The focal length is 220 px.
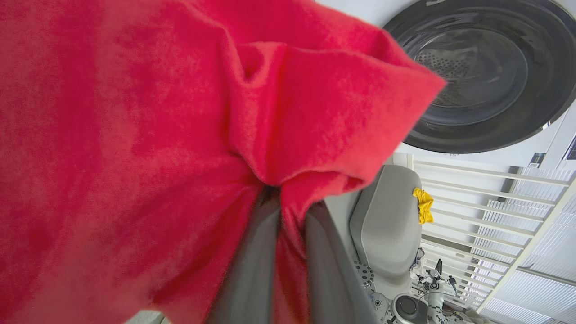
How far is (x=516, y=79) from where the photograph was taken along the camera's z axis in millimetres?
475

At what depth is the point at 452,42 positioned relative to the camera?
492mm

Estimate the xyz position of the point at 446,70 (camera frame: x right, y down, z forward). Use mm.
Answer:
(404, -224, 542)

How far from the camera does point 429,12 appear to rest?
17.90 inches

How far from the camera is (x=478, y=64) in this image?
500 mm

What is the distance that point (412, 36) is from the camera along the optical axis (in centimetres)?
49.9

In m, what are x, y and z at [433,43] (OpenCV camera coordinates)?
(0.346, -0.273, 0.506)

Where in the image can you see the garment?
(135, 134)

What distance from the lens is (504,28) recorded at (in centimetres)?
42.3

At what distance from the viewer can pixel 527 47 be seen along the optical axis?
16.87 inches

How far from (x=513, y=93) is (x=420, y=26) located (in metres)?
0.271

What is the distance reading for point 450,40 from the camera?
491 millimetres

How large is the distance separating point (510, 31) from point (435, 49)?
0.139m

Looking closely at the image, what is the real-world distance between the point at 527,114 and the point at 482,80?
12.2cm
